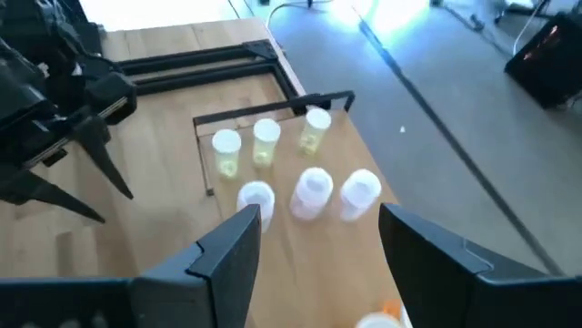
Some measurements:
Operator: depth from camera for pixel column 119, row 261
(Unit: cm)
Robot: 39.1 cm
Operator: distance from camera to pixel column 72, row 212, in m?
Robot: 0.410 m
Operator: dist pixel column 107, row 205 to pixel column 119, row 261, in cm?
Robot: 8.6 cm
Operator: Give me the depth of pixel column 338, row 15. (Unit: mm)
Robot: 2340 mm
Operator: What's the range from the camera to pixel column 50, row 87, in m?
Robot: 0.275 m
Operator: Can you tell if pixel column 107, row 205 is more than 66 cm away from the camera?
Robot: nope
